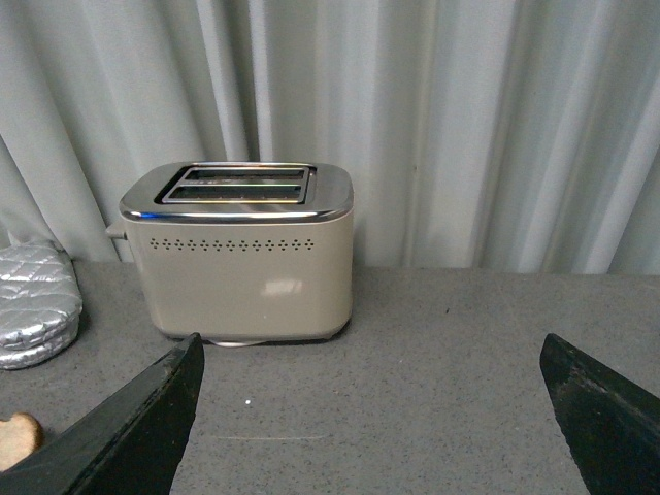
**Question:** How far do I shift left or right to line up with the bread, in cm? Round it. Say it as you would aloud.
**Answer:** Left twenty-nine centimetres

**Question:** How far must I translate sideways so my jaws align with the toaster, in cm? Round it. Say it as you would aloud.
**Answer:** Left ten centimetres

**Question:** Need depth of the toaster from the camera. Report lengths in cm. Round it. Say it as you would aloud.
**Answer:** Forty-two centimetres

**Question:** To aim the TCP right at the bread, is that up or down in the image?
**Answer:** Down

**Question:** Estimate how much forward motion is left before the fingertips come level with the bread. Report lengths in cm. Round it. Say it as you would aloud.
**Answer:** Sixteen centimetres

